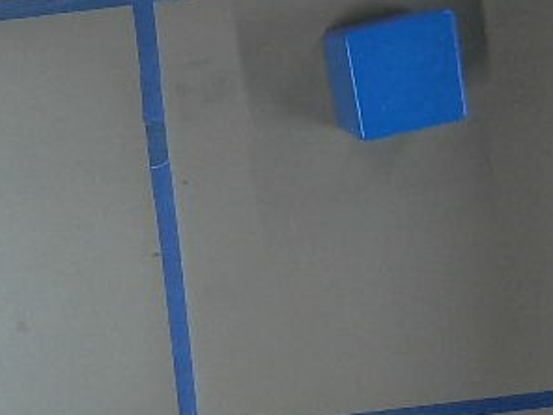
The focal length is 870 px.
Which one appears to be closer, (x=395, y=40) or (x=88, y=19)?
(x=395, y=40)

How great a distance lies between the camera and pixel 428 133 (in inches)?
17.86

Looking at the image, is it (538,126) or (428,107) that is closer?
(428,107)

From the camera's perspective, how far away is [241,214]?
448 millimetres

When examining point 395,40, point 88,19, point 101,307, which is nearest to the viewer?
point 395,40

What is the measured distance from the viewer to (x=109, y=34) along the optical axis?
1.378ft

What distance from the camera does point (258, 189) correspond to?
0.447 meters

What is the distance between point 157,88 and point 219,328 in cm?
12.9

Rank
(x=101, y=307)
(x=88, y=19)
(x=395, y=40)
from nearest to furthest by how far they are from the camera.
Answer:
(x=395, y=40) → (x=88, y=19) → (x=101, y=307)

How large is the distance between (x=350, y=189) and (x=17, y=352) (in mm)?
194

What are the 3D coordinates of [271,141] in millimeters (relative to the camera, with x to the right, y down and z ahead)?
(-3, -33, 443)

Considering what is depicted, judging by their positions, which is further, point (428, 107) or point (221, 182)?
point (221, 182)

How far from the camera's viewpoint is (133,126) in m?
0.431

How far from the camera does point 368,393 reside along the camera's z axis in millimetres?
480

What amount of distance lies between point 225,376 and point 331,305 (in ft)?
0.226

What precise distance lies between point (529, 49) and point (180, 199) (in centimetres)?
18.8

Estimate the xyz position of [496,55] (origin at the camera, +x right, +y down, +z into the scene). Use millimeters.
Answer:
(107, -75, 450)

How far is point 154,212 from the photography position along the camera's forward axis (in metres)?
0.441

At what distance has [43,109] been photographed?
1.386 feet

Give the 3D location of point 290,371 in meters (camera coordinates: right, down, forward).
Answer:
(0.008, 0.089, 0.470)

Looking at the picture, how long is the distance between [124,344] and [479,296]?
191 mm

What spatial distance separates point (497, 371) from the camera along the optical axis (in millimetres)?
487

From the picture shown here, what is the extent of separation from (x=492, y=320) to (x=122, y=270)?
0.200 m
